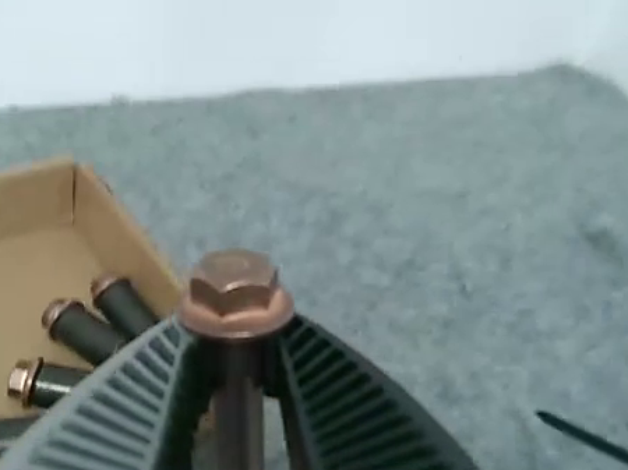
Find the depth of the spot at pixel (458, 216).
Close to 453 millimetres.
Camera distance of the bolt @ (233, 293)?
I'd say 113 millimetres.
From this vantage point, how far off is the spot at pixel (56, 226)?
The spot at pixel (56, 226) sits about 364 millimetres away.
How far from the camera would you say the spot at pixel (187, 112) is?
The camera is 482 millimetres from the spot at pixel (187, 112).
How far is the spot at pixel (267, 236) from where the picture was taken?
Maybe 408 millimetres.
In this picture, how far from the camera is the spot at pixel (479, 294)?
The camera is 403 millimetres from the spot at pixel (479, 294).
